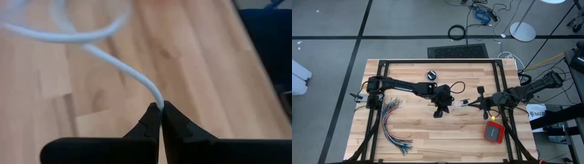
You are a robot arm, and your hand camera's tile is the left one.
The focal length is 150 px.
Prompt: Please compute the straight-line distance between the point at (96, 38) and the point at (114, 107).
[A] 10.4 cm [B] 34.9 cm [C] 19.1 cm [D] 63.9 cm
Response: A

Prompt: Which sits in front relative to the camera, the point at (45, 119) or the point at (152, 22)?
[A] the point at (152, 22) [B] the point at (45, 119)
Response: B

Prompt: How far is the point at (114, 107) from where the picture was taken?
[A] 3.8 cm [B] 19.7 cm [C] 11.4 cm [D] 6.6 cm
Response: B

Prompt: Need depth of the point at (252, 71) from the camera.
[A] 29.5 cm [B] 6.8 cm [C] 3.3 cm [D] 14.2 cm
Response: A

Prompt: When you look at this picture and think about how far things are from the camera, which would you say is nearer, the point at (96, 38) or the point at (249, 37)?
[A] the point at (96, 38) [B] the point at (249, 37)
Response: A

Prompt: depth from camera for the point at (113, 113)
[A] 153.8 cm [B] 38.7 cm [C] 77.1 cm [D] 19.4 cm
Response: D

